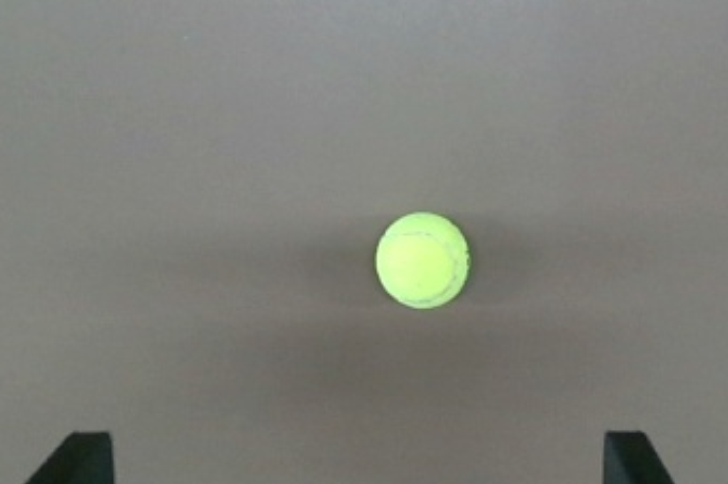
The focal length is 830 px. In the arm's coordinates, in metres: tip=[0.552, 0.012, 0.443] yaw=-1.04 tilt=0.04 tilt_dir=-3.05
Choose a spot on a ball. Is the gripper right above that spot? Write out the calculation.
Ball: at (422, 249)
Spot straight below the gripper: (410, 141)
Gap right in the image ~ 0.008 m
Gap up in the image ~ -0.066 m
Image right, in the arm's axes = (cos(yaw), sin(yaw)) = (cos(-1.04), sin(-1.04)) = (0.506, -0.862)
Image up, in the arm's axes = (-sin(yaw), cos(yaw)) = (0.862, 0.506)
Move = gap right * image right + gap up * image up = 0.008 * (0.506, -0.862) + (-0.066) * (0.862, 0.506) = (-0.053, -0.040) m
Goal = tip + move = (0.552, 0.012) + (-0.053, -0.040) = (0.499, -0.028) m
Length of the move = sqrt((-0.053)**2 + (-0.040)**2) = 0.066 m
Lined up (within 0.02 m)? 0.066 >= 0.02, so no
